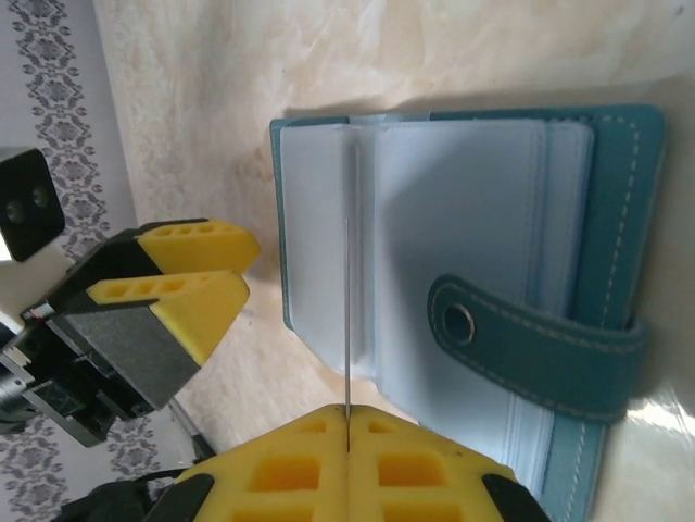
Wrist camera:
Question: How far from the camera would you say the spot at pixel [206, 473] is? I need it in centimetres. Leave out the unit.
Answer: 6.4

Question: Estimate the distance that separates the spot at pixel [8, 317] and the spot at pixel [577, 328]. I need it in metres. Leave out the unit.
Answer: 0.218

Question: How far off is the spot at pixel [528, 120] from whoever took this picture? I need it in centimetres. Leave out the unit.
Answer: 9.2

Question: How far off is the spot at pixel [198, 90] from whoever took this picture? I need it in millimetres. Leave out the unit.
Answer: 298

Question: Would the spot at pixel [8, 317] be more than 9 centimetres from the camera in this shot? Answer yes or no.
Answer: yes

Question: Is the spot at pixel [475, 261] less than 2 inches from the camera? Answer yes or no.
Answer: no

